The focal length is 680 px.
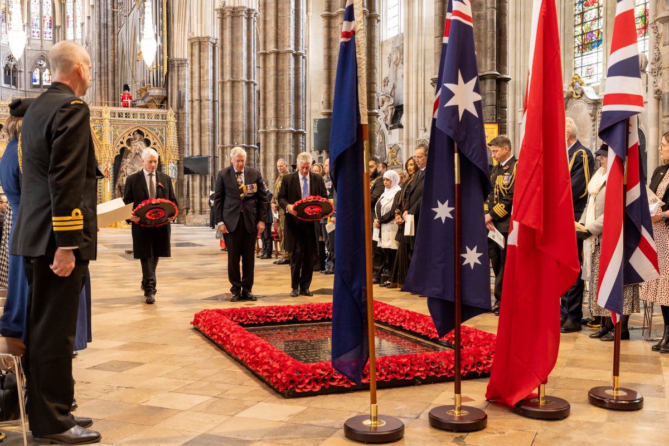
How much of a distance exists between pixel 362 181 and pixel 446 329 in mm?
1024

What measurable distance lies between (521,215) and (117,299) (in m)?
5.96

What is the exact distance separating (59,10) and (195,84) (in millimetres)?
30398

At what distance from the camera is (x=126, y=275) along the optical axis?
1100 cm

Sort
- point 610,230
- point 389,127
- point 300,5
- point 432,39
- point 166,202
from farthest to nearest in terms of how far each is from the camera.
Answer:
point 389,127 > point 432,39 > point 300,5 > point 166,202 > point 610,230

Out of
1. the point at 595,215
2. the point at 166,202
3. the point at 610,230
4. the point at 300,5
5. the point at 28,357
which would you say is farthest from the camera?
the point at 300,5

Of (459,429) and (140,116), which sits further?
(140,116)

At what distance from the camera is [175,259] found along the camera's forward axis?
1384 centimetres

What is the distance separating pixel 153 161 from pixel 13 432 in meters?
4.73

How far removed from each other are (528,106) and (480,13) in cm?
680

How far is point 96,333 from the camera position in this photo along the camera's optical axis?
6.29 m

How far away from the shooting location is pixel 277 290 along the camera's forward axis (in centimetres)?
915

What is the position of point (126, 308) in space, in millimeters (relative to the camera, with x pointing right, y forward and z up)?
(-2360, 7691, -973)

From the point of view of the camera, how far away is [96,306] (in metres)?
7.89

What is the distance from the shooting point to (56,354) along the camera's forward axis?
340 cm

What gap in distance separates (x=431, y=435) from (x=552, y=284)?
1.12 m

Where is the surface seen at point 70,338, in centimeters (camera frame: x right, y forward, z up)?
(-135, 347, -59)

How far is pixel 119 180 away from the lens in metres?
27.9

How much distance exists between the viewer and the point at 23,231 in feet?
11.3

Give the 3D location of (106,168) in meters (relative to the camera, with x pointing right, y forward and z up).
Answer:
(-8.75, 26.06, 2.10)

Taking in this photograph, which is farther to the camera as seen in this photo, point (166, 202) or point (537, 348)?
point (166, 202)

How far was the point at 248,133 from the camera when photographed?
2448 centimetres

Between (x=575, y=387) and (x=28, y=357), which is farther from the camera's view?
(x=575, y=387)
